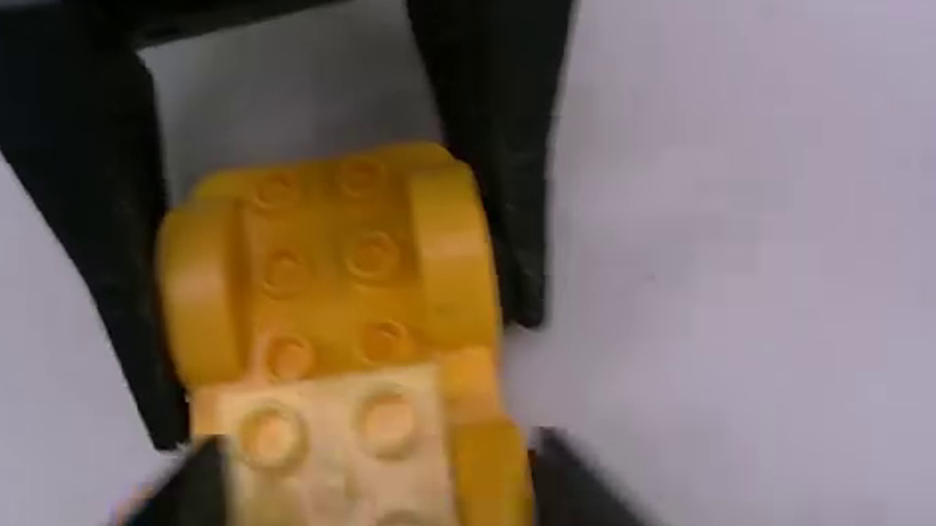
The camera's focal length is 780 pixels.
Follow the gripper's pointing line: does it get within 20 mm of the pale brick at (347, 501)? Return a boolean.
true
